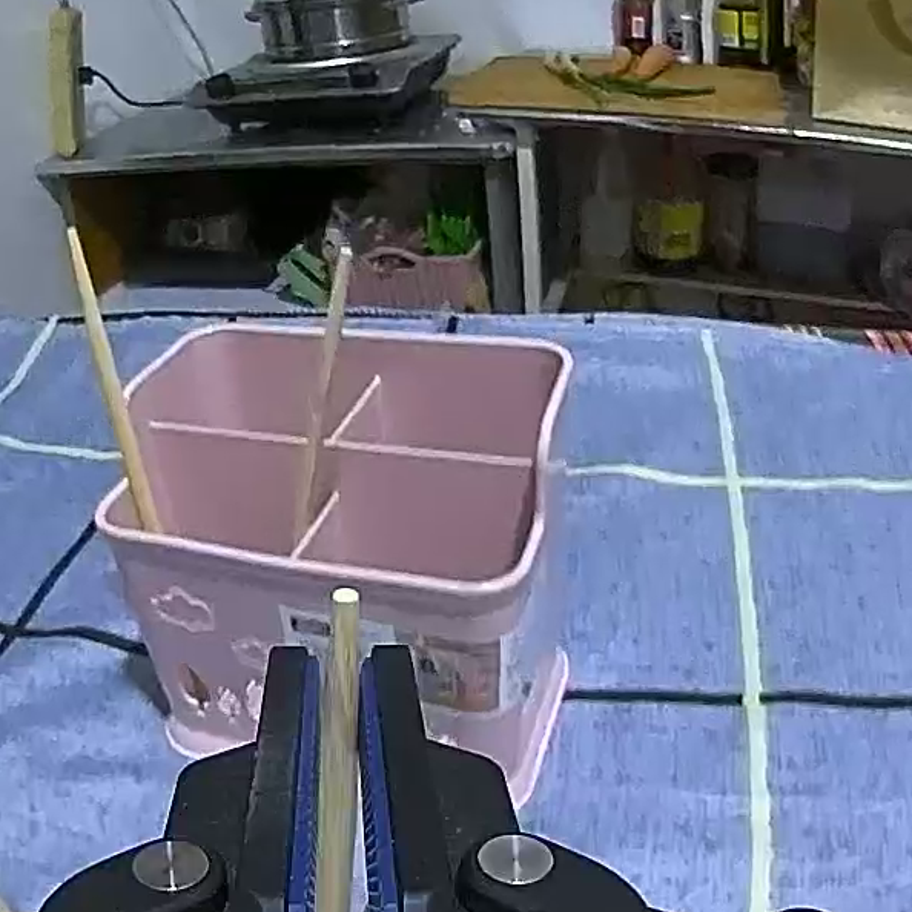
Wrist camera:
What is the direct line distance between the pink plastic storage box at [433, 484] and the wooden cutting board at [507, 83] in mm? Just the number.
1082

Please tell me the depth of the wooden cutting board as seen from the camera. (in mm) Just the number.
1233

